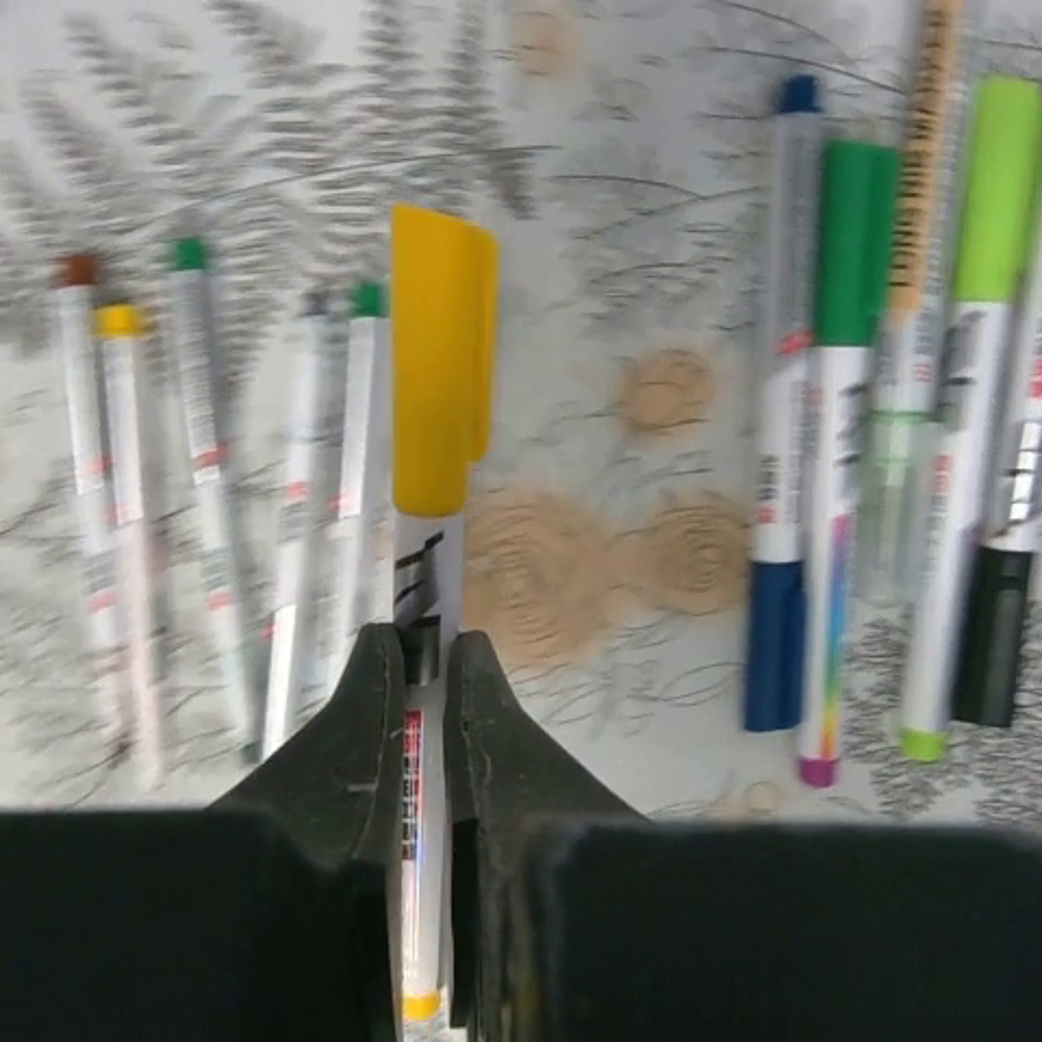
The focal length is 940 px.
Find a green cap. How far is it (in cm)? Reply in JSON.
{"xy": [1012, 103], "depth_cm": 17.8}
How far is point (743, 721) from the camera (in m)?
0.224
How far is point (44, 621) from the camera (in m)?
0.260
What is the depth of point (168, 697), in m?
0.255
